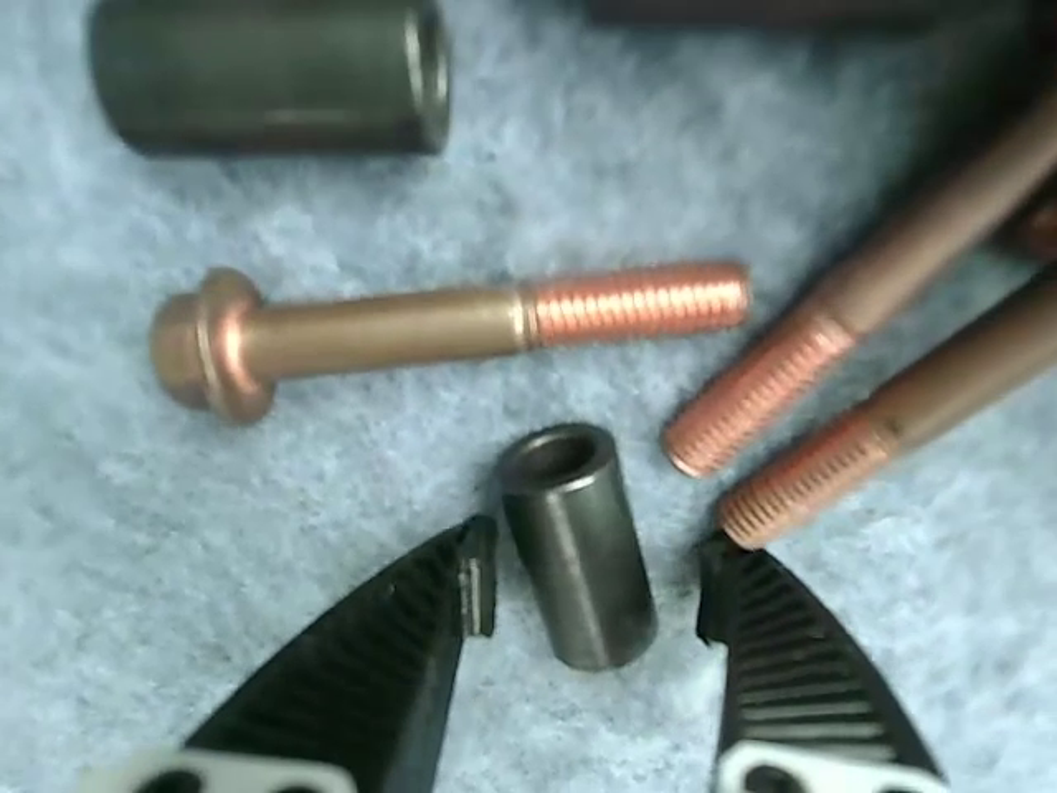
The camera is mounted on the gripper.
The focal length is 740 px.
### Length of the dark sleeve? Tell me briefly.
It's about 3.8 cm long.

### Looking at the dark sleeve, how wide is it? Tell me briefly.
Probably around 1.7 cm.

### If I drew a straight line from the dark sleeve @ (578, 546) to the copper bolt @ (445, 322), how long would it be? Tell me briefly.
~3.6 cm

